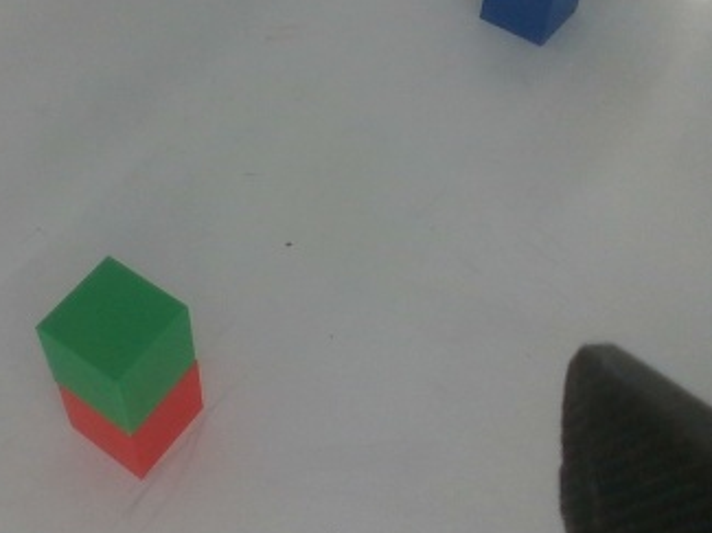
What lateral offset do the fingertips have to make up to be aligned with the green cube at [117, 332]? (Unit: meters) left by 0.056 m
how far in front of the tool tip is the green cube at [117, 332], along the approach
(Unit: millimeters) 282 mm
